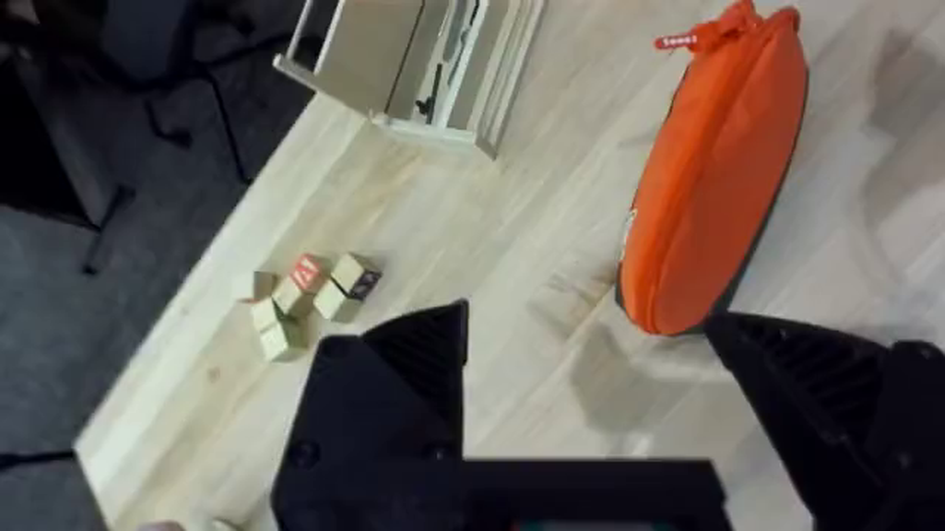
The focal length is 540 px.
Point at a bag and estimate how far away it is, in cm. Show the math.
Position in the image: (716, 162)
Opposite edges: (647, 158), (781, 180)
Apparent span = sqrt((781 - 647)^2 + (180 - 158)^2) = 136 px
True span ≈ 8.8 cm
Distance = focal length * true span / apparent span = 540 * 8.8 / 136 = 34.9 cm
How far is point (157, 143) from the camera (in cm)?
215.8
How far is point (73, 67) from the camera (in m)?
1.444
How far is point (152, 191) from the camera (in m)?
2.128
